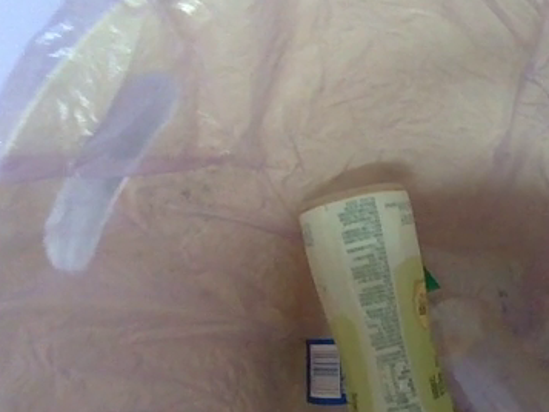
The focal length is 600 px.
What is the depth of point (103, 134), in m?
0.233
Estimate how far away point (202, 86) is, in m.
0.261
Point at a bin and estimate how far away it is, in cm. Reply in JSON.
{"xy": [234, 83], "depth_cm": 27.0}
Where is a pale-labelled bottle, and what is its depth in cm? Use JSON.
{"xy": [386, 362], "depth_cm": 32.4}
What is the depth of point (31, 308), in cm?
20.0
